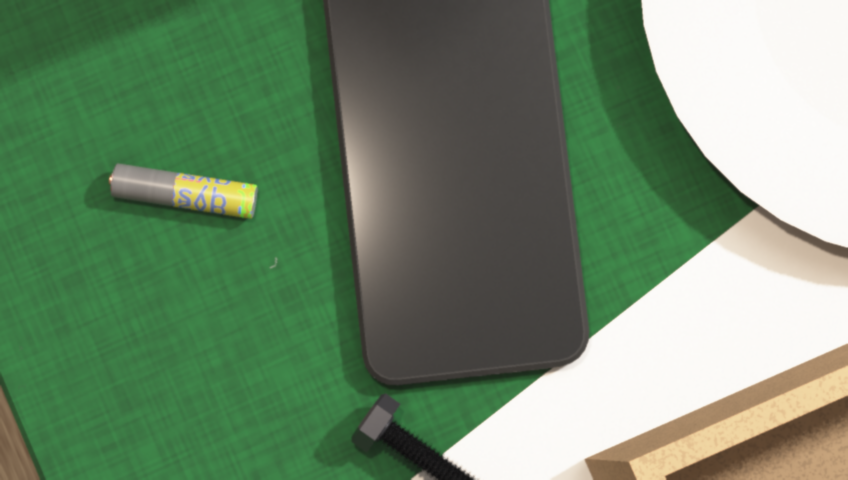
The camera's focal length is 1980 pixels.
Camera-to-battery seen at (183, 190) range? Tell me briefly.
60.5 cm from the camera.

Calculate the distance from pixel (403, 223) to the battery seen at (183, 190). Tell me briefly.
Somewhere around 6.8 cm.

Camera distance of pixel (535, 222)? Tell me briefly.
That's 60.7 cm.

